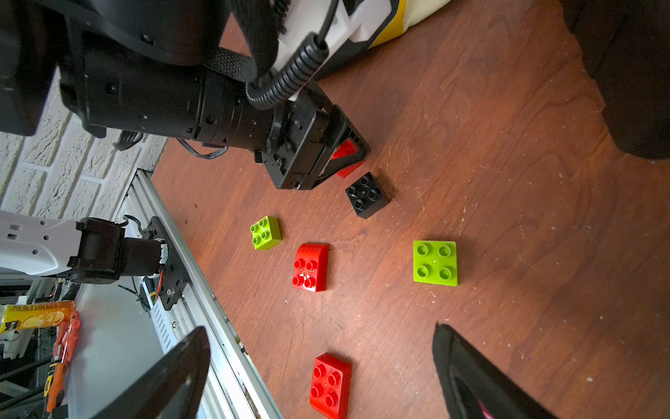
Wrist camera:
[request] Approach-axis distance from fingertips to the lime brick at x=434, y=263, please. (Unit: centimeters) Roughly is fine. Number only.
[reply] 9
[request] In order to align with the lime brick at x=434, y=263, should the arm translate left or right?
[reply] right
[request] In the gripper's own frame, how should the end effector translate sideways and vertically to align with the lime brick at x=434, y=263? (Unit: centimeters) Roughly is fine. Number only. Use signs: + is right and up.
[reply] 9, -3
